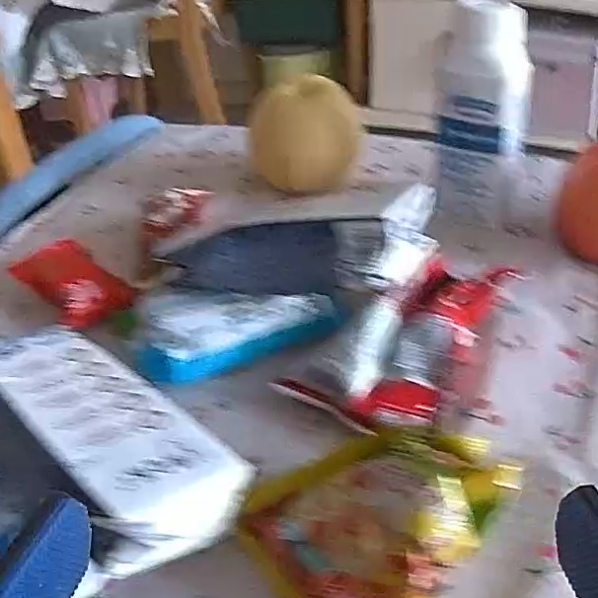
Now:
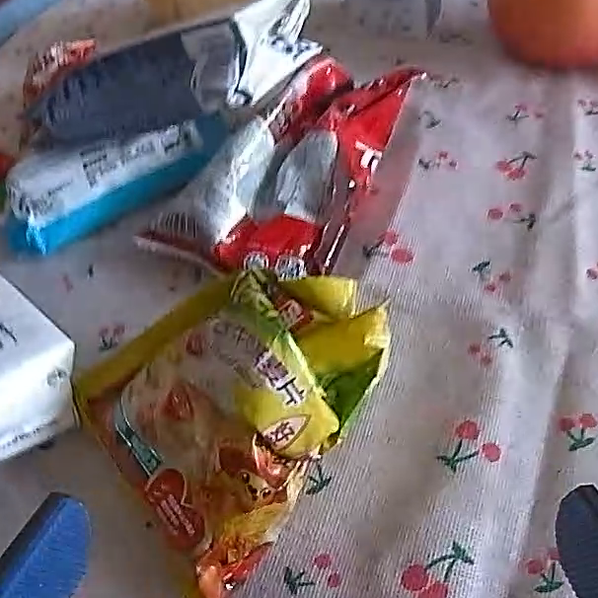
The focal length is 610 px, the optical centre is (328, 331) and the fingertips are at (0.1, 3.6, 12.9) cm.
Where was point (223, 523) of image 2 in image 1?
out of view
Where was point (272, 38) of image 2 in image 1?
[405, 234]
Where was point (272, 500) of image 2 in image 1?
[423, 596]
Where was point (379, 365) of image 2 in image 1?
[497, 500]
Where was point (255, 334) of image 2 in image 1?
[424, 475]
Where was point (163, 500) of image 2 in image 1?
[335, 595]
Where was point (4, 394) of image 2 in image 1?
[197, 504]
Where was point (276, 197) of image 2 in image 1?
[397, 365]
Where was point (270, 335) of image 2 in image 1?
[435, 476]
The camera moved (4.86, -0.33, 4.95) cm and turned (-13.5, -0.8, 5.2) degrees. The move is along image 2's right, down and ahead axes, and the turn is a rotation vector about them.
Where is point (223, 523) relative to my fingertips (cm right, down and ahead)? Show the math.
In image 1: out of view, so can't triangulate
Depth by eye ~ 13.2 cm
Right of the camera ~ -2.4 cm
Down from the camera ~ 4.4 cm
Offset = (right, down, depth) - fingertips = (-2.4, 4.4, 13.2) - (0.1, 3.6, 12.9) = (-2.5, 0.8, 0.3) cm
Between the fingers? maybe
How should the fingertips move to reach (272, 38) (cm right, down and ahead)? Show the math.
In image 1: (405, 234)
Lens distortion: noticeable, but triangulation still works here
Without the rotation = (405, 234) rotated by (13.5, 0.8, -5.2) degrees = (403, 70)
Parallax in x = 403 - 272 = 131 px
Pixels from centre = 403 - 328 = 75 px
Depth = (focal length * move right - pixels from centre * move ahead) / parallax = (610 * 4.86 - 75 * 4.95) / 131 = (2964.6 - 371.25) / 131 = 2593.35 / 131 = 19.8 cm
Right of the camera ~ -2.0 cm
Down from the camera ~ -10.4 cm
Offset = (right, down, depth) - fingertips = (-2.0, -10.4, 19.8) - (0.1, 3.6, 12.9) = (-2.1, -14.0, 6.9) cm
Between the fingers? no
